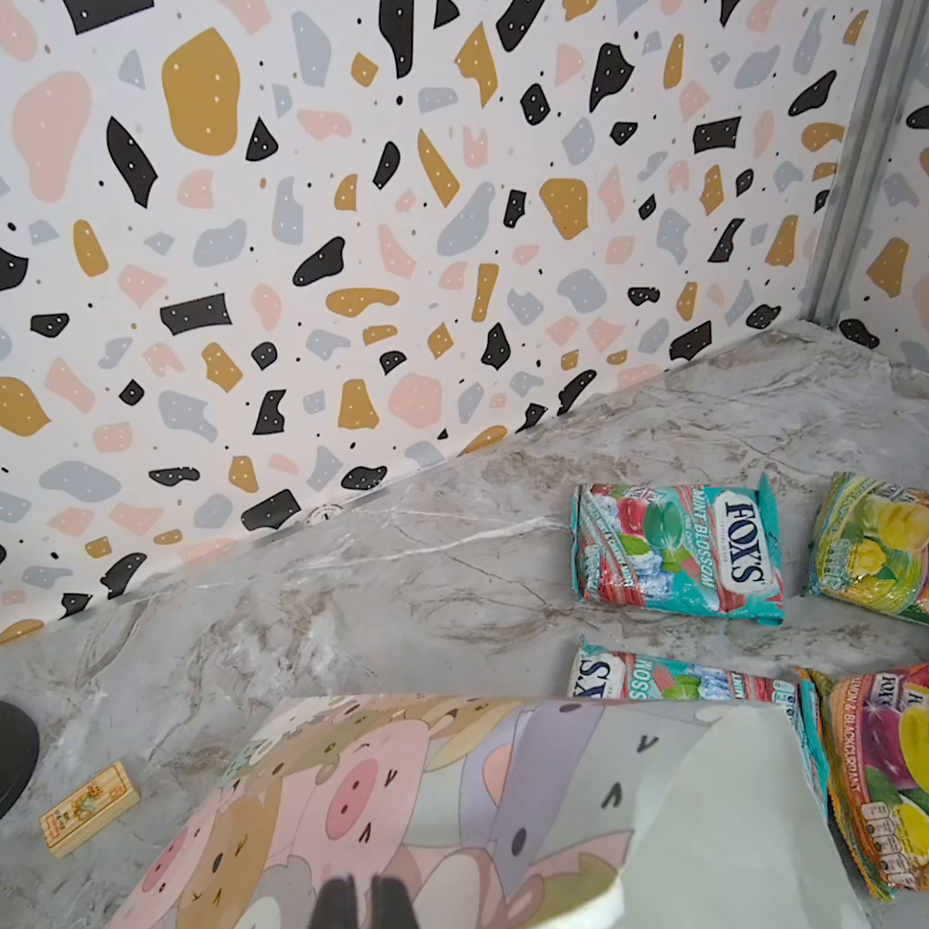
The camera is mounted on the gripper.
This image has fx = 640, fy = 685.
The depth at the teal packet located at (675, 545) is 47.4 cm.
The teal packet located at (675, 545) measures 14.5 cm across.
